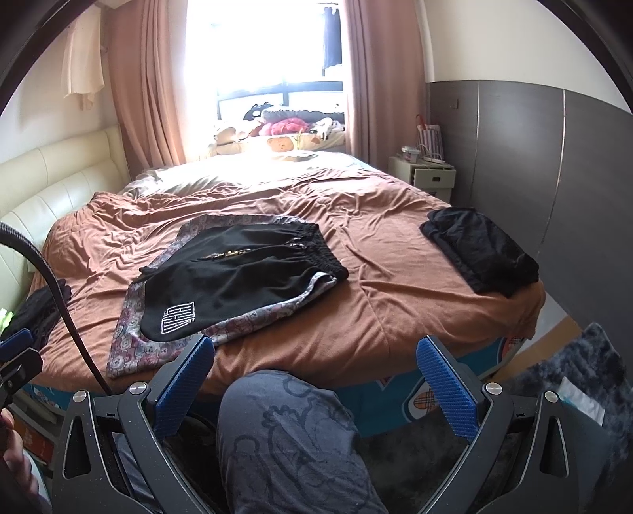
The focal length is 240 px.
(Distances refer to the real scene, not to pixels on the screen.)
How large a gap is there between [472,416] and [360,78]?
6.815 ft

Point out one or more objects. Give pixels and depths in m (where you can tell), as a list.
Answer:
- nightstand [427,174]: 1.586 m
- folded black garment [483,249]: 0.479 m
- dark rug [574,379]

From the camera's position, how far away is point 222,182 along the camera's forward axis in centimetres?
120.7

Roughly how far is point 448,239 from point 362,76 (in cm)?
165.3

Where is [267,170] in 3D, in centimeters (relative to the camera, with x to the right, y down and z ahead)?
(-29.4, -58.8, 143.0)

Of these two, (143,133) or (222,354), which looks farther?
(143,133)

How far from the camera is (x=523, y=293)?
1.348 ft

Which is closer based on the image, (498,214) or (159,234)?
(159,234)

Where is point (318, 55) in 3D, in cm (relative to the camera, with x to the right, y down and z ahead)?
(3.0, -230.2, 199.3)

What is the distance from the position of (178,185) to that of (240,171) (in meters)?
0.385

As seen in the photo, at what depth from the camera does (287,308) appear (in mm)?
416

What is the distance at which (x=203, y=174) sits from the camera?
1.292 meters

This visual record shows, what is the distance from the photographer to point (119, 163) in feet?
4.610

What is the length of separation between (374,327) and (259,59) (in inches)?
114.30

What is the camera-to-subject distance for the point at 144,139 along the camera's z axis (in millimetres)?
1445

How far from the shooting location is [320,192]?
100.4cm

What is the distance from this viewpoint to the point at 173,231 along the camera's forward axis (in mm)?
888

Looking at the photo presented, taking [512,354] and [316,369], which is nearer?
[316,369]
